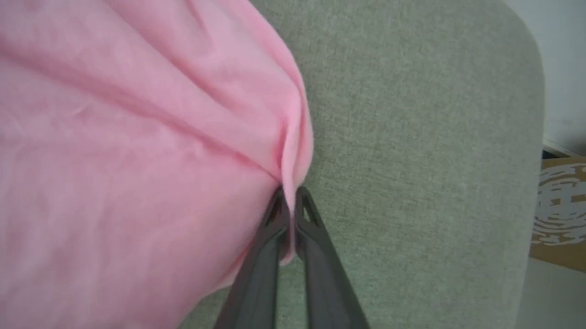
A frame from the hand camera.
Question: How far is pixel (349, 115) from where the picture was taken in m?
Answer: 0.147 m

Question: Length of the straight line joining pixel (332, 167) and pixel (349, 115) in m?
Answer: 0.036 m

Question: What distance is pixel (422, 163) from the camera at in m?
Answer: 0.141 m

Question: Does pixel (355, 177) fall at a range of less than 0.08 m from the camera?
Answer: nope

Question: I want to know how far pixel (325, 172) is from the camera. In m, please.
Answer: 0.145 m

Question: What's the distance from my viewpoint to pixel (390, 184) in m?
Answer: 0.146 m

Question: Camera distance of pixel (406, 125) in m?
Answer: 0.156 m

